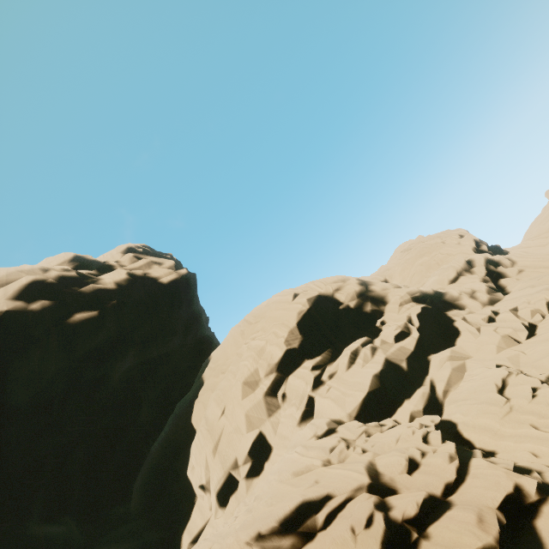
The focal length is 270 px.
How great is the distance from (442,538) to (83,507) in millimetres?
19685

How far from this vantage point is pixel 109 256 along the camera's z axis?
36.8m

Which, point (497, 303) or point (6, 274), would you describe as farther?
point (6, 274)

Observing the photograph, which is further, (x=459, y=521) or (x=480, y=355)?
(x=480, y=355)

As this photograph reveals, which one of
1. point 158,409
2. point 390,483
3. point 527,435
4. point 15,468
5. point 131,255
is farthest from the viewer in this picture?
point 131,255

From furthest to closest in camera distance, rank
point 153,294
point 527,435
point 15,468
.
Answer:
point 153,294 > point 15,468 > point 527,435

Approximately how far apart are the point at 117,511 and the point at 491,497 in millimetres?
18950

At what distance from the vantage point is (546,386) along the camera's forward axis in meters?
11.4

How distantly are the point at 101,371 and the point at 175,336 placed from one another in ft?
26.4

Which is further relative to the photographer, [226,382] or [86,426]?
[86,426]

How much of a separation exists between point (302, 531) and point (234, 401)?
861 centimetres

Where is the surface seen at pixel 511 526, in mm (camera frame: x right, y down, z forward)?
(5616, 5962, 6500)

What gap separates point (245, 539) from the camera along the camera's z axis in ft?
21.9

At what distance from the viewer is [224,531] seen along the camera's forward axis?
831 centimetres

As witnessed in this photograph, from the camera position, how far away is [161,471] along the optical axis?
55.0 feet

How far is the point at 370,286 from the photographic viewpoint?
74.4 feet

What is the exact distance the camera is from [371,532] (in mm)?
5910

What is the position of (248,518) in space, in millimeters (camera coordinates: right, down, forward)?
(-707, 6599, 7422)

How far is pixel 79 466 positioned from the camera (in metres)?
17.7

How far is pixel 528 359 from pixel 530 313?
21.3ft

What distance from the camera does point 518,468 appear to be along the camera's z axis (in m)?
7.85

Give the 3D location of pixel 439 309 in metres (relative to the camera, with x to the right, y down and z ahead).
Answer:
(12.58, 2.65, 20.91)

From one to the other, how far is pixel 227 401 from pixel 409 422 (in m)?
8.97
